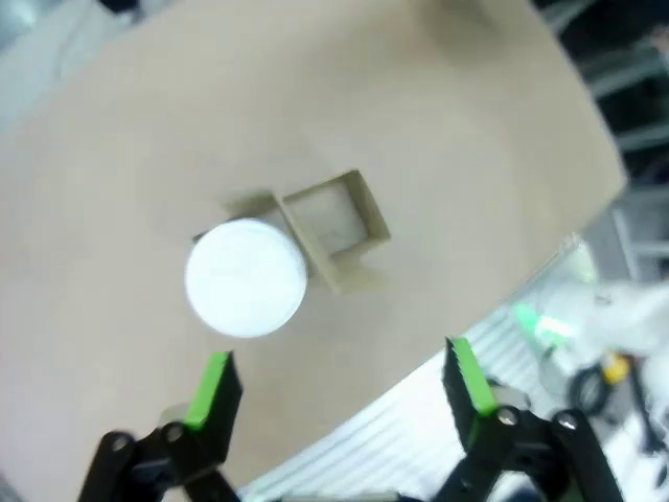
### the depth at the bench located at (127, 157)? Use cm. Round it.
41 cm

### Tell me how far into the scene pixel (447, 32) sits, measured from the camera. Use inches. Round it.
19 in

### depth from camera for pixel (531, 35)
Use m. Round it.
0.51 m

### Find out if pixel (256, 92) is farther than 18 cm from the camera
yes

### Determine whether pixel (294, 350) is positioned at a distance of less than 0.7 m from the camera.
yes

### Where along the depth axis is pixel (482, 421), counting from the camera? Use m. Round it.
0.10 m

